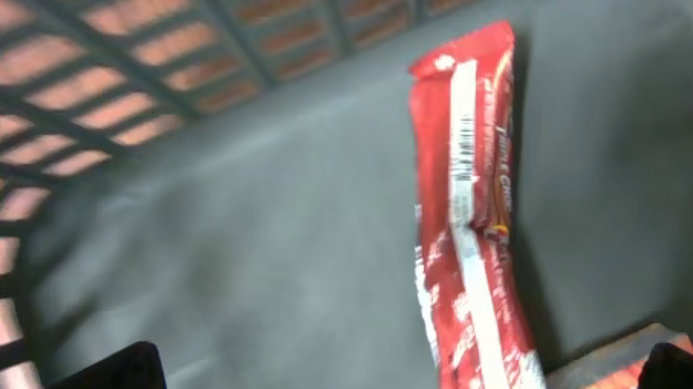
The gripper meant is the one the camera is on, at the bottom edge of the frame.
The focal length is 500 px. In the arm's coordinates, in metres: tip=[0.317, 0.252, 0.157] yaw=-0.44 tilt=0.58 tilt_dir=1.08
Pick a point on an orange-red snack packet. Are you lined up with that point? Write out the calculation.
Orange-red snack packet: pixel (490, 371)
Where the gripper would land: (388, 303)
Gap right in the image ≈ 0.041 m
Gap up in the image ≈ -0.023 m
Image right, in the arm's axes = (cos(yaw), sin(yaw)) = (cos(-0.44), sin(-0.44)) = (0.905, -0.426)
Image up, in the arm's axes = (-sin(yaw), cos(yaw)) = (0.426, 0.905)
Move = gap right × image right + gap up × image up = 0.041 × (0.905, -0.426) + (-0.023) × (0.426, 0.905) = (0.027, -0.038) m
Target = tip + move = (0.317, 0.252) + (0.027, -0.038) = (0.344, 0.214) m
Length of the move = √(0.027² + (-0.038)²) = 0.047 m
Lined up (within 0.02 m)? 0.047 ≥ 0.02, so no
